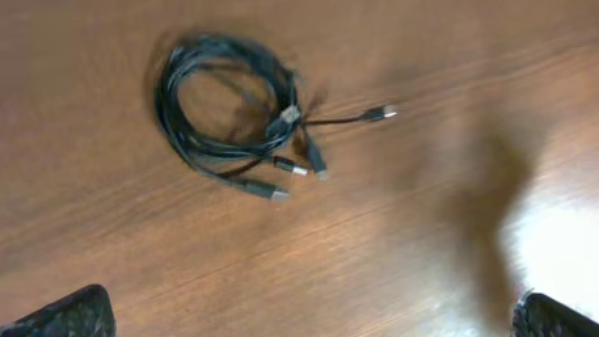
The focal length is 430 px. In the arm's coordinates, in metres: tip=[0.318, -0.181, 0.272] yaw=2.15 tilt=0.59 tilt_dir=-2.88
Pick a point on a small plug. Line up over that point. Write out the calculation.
Small plug: at (380, 113)
Where the gripper would land: (257, 232)
Error right in the picture: about 0.113 m
Error up in the picture: about 0.110 m
Picture right, in the arm's axes = (cos(yaw), sin(yaw)) = (cos(2.15), sin(2.15)) = (-0.547, 0.837)
Picture up, in the arm's axes = (-sin(yaw), cos(yaw)) = (-0.837, -0.547)
Move = error right * picture right + error up * picture up = 0.113 * (-0.547, 0.837) + 0.110 * (-0.837, -0.547) = (-0.154, 0.034) m
New position = tip + move = (0.318, -0.181) + (-0.154, 0.034) = (0.164, -0.147) m
Length of the move = sqrt((-0.154)^2 + 0.034^2) = 0.158 m
Already lined up (within 0.02 m)? 0.158 >= 0.02, so no
